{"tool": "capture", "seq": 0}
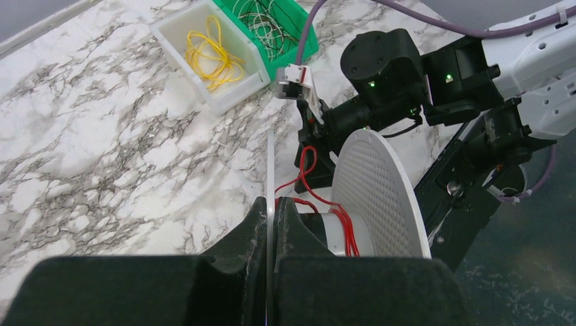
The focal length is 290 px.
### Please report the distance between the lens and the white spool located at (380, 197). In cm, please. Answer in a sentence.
Its depth is about 15.9 cm.

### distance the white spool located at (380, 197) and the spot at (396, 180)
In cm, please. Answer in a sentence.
The distance is about 1.9 cm.

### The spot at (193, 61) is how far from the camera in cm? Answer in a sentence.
It's 55.5 cm away.

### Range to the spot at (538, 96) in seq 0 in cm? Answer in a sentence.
The camera is 39.3 cm from the spot at (538, 96) in seq 0.

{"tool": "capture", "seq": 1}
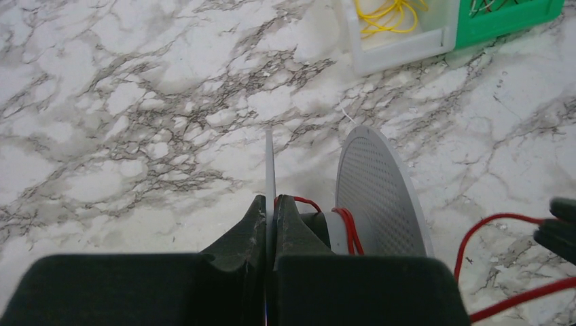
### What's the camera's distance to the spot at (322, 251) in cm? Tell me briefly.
7.9 cm or so.

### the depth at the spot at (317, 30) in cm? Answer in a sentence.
Its depth is about 39.6 cm.

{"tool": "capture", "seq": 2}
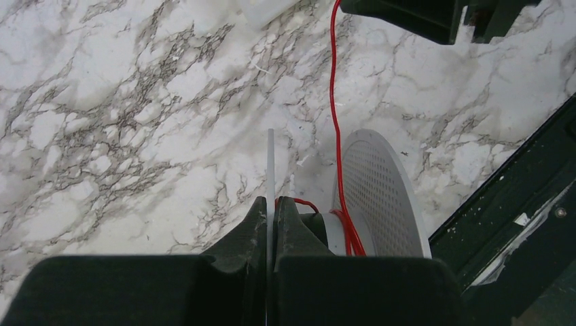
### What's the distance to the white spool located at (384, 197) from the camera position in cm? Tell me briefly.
About 16.3 cm.

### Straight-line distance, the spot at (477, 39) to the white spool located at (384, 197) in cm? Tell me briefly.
Roughly 10.8 cm.

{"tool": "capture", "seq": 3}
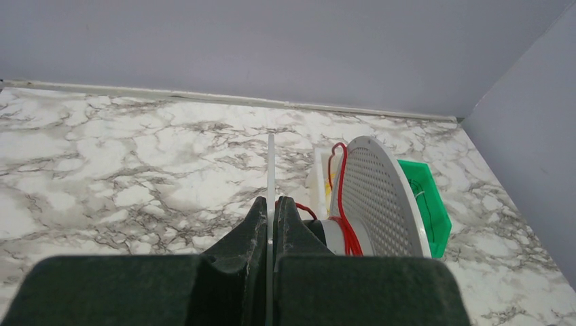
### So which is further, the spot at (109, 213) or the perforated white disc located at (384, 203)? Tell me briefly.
Probably the spot at (109, 213).

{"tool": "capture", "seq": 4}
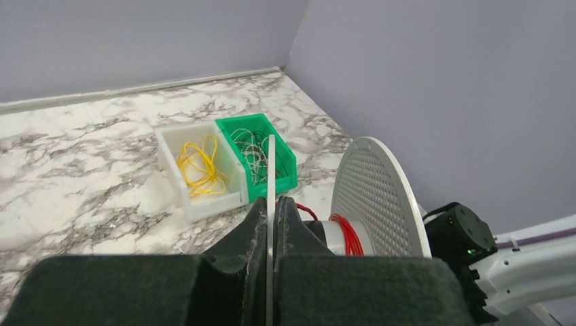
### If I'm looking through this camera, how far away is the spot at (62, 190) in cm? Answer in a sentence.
It's 48.4 cm away.

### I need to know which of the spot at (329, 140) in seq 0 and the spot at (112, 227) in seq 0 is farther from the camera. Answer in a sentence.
The spot at (112, 227) in seq 0 lies farther out.

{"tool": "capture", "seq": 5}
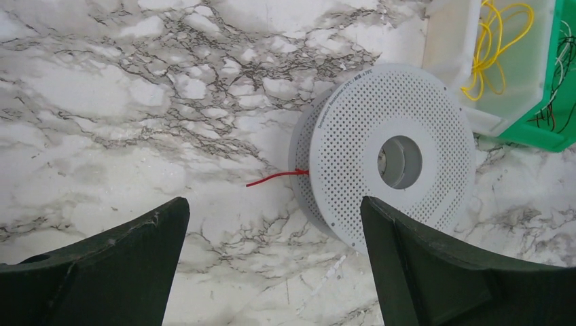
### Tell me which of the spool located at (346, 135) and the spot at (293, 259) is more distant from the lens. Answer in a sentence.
My answer is the spot at (293, 259).

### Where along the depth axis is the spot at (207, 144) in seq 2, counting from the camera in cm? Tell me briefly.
38.4 cm.

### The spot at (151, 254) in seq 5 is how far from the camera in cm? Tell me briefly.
10.6 cm, roughly.

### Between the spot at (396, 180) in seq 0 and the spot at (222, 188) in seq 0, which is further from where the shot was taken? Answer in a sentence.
My answer is the spot at (222, 188) in seq 0.

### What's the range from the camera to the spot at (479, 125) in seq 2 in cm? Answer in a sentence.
The depth is 36.8 cm.

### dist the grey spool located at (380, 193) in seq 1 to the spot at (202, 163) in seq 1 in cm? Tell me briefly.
About 26.5 cm apart.

